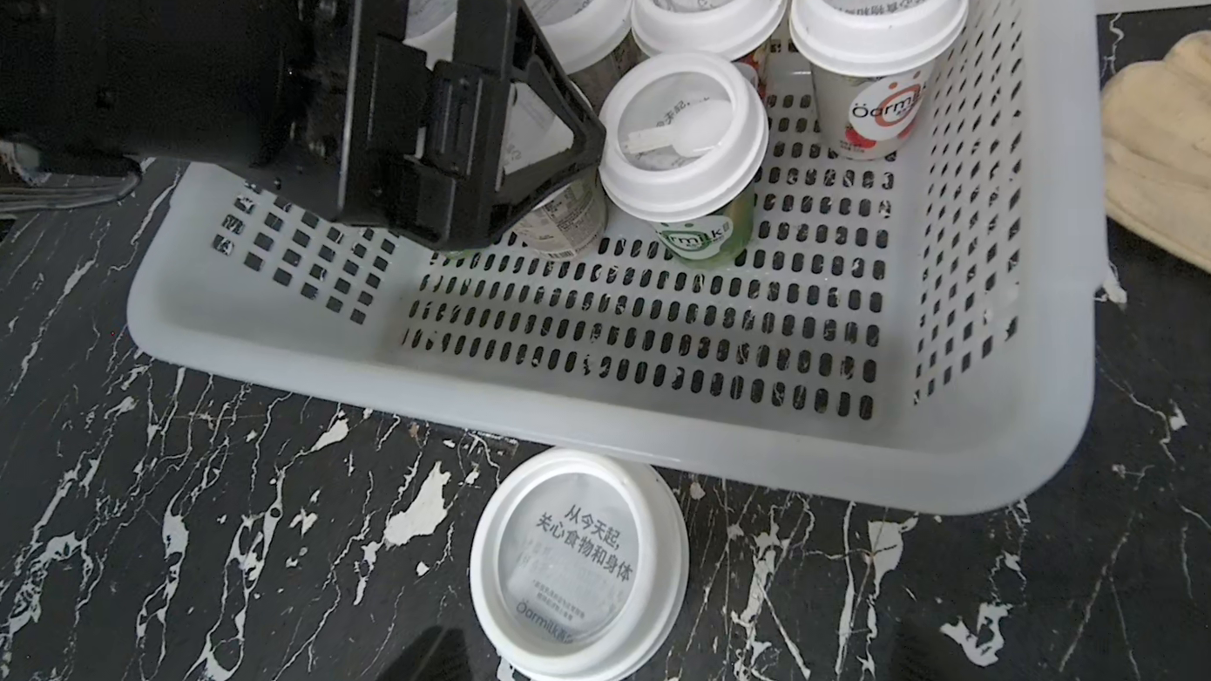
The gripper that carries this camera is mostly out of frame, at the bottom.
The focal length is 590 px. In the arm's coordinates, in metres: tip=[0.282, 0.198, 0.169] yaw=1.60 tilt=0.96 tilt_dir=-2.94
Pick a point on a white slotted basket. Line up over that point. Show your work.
White slotted basket: pixel (613, 413)
Where the gripper would land: (776, 649)
Offset right in the image ≈ -0.033 m
Offset up in the image ≈ 0.056 m
Image right, in the arm's axes = (cos(yaw), sin(yaw)) = (cos(1.60), sin(1.60)) = (-0.029, 1.000)
Image up, in the arm's axes = (-sin(yaw), cos(yaw)) = (-1.000, -0.029)
Move = offset right × image right + offset up × image up = -0.033 × (-0.029, 1.000) + 0.056 × (-1.000, -0.029) = (-0.055, -0.035) m
New position = tip + move = (0.282, 0.198) + (-0.055, -0.035) = (0.227, 0.163) m
Length of the move = √((-0.055)² + (-0.035)²) = 0.065 m
Already lined up (within 0.02 m)? 0.065 ≥ 0.02, so no
